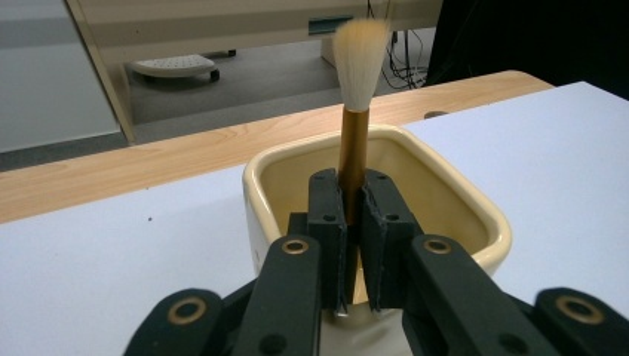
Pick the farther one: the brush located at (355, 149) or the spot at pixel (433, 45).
Farther: the spot at pixel (433, 45)
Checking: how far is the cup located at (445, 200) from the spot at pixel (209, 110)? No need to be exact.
roughly 149 centimeters
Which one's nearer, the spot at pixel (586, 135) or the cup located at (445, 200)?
The nearer one is the cup located at (445, 200).
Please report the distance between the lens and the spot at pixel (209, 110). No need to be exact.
149 centimeters from the camera.
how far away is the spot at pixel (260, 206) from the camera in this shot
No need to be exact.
About 11 centimeters.
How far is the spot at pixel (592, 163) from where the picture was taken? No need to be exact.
Depth: 32 centimeters.
